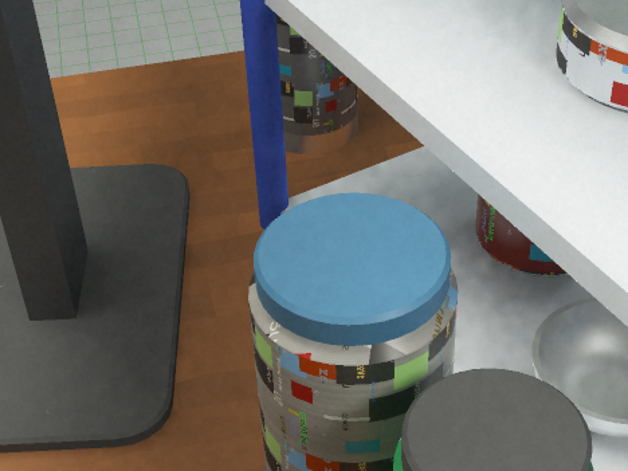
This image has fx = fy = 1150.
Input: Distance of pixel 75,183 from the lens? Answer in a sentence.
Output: It's roughly 70.8 centimeters from the lens.
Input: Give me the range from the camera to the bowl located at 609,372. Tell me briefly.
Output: Roughly 56.2 centimeters from the viewpoint.
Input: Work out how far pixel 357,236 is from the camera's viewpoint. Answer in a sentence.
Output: I'd say 45.4 centimeters.
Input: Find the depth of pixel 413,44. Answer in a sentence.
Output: The depth is 52.1 centimeters.
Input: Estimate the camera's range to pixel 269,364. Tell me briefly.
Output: Approximately 45.4 centimeters.
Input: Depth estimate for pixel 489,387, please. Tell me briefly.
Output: 42.3 centimeters or so.
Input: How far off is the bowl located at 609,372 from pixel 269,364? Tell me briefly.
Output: Roughly 19.6 centimeters.
